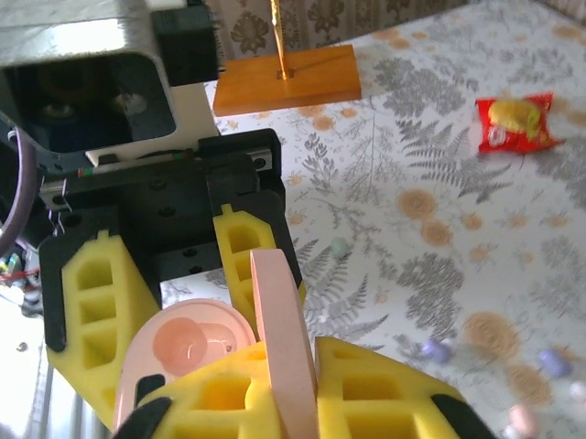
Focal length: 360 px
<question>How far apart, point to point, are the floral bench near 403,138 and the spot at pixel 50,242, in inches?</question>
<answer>16.0</answer>
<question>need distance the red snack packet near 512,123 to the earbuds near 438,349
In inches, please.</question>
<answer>10.8</answer>
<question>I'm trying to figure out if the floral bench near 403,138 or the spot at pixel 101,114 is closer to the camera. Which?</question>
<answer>spot at pixel 101,114</answer>
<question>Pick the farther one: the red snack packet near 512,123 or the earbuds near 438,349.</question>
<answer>red snack packet</answer>
